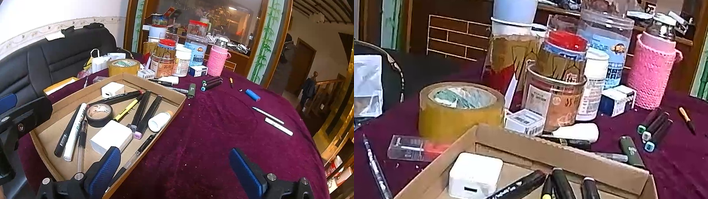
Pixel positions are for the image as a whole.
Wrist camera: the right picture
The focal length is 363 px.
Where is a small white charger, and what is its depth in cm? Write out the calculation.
Location: (475, 176)
Edges: (449, 171), (497, 184)
Size in the image = sqrt((497 - 449)**2 + (184 - 171)**2) = 50 px
Physical size ~ 4.6 cm
Depth = focal length * physical size / size in the image = 363 * 4.6 / 50 = 33.4 cm
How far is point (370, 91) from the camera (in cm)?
114.0
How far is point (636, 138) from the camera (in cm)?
53.2
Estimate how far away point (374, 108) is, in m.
1.148
